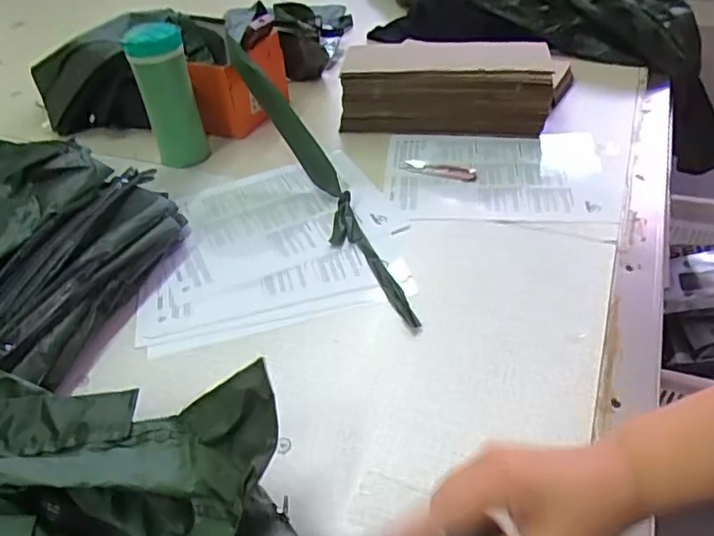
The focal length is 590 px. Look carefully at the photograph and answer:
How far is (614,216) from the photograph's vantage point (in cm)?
71.5

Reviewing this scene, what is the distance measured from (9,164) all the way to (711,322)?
1.430 meters

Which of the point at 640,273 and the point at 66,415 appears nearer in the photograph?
the point at 66,415

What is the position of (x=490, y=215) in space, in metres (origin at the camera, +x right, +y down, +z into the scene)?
(0.164, -0.064, 0.724)

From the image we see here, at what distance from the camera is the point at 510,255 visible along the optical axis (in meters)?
0.674

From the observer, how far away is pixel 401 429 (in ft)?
1.685

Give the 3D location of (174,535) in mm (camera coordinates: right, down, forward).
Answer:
(-132, 193, 426)

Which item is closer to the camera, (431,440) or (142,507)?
(142,507)

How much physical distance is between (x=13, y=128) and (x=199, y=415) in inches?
32.13

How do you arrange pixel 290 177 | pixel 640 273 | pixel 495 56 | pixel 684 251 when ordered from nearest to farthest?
pixel 640 273, pixel 290 177, pixel 495 56, pixel 684 251

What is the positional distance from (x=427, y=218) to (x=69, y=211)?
41.6 centimetres

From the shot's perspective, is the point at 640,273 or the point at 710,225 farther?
the point at 710,225

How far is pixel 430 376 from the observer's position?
55.0 centimetres

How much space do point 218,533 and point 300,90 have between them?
75.1 centimetres

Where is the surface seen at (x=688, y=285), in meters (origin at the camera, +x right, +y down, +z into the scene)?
(0.804, 0.041, 1.430)

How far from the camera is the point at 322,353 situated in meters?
0.582

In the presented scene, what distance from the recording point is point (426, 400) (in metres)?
0.534

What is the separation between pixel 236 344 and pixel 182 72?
389 mm

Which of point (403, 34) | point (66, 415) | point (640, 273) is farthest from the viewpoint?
point (403, 34)

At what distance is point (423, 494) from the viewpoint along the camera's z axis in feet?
1.529

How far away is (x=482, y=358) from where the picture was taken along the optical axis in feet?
1.844

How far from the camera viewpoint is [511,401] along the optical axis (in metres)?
0.528

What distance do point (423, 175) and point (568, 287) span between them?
266mm
